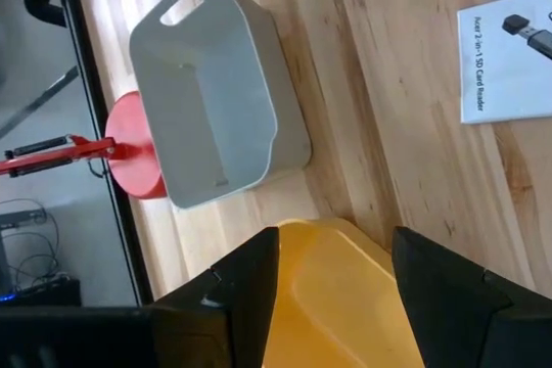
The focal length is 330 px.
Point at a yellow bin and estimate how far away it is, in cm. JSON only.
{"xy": [330, 296], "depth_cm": 34.1}
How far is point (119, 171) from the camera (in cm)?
47.0
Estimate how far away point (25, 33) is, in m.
2.659
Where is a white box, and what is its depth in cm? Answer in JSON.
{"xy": [550, 56], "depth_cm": 22.1}
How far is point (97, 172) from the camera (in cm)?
51.9
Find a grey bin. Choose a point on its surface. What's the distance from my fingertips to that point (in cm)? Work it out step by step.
Where the fingertips would meet: at (342, 244), depth ≈ 11.0 cm
Grey bin: at (213, 97), depth ≈ 39.6 cm
Forward = object depth - fingertip depth = 39.6 - 11.0 = 28.6 cm
Right of the fingertips ≈ -12.9 cm
Down from the fingertips ≈ -12.6 cm
Distance = √(forward² + right² + down²) = √(28.6² + (-12.9)² + (-12.6)²) = 33.8 cm
